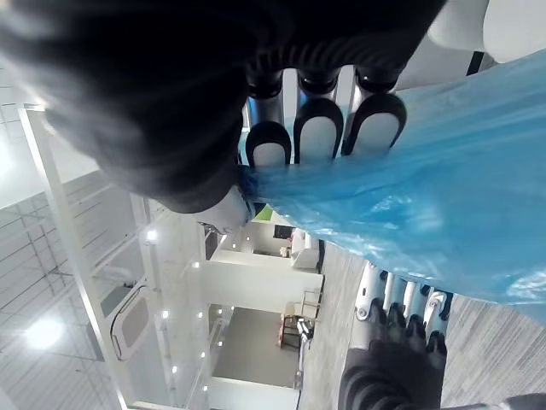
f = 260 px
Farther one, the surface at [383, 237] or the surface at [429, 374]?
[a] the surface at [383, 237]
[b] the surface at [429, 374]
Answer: b
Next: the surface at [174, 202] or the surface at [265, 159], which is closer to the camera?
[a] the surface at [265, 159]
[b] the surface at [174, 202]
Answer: b
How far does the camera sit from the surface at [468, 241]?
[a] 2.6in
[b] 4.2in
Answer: b
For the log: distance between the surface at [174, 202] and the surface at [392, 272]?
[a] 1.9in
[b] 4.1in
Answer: b
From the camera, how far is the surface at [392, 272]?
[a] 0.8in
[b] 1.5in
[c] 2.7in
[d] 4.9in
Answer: d
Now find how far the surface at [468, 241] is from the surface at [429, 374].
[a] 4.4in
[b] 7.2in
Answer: b
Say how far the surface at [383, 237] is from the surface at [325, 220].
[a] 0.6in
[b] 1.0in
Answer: b
